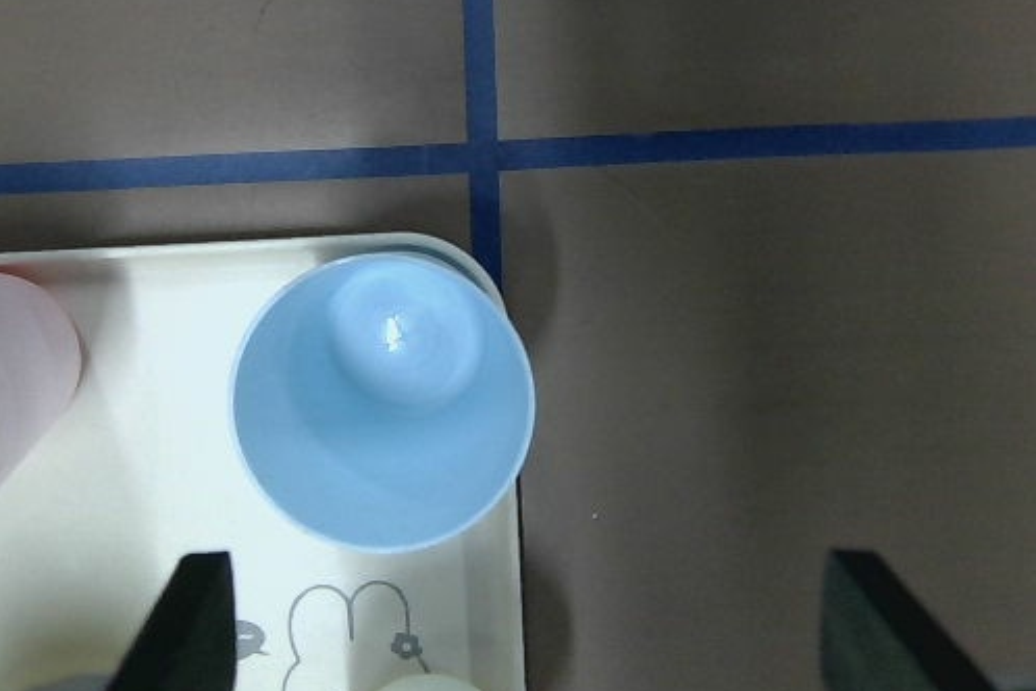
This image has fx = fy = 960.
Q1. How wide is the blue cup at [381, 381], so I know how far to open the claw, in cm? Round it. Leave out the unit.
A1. 8

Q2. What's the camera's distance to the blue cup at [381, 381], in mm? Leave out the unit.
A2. 321

